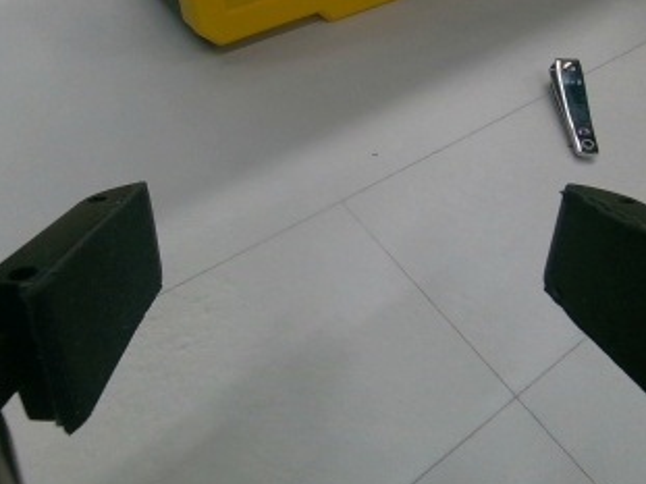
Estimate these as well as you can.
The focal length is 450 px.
[request] Estimate the camera's range to point x=424, y=117. Report lengths in millimetres. Number only.
[reply] 209
[request] What distance separates the nail clipper seen at x=574, y=106 from the camera in millimetres? Number only.
[reply] 204
[request] Taking 500 mm as the threshold, is point x=302, y=111 beyond it from the camera? Write 1 for yes and 0 for no.
[reply] 0
